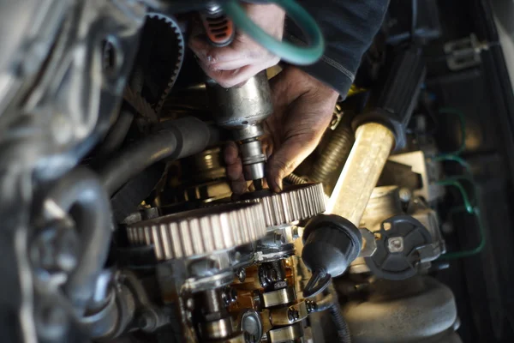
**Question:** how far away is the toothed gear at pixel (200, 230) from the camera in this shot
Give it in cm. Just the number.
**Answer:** 64.4

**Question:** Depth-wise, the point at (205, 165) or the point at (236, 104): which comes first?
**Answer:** point at (236, 104)

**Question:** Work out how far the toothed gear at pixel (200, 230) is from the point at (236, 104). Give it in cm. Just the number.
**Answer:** 19.8

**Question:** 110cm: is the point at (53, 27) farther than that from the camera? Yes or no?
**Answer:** no

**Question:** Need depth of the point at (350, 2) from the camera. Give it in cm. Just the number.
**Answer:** 93.4

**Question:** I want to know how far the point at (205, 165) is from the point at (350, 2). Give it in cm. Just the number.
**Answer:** 25.8

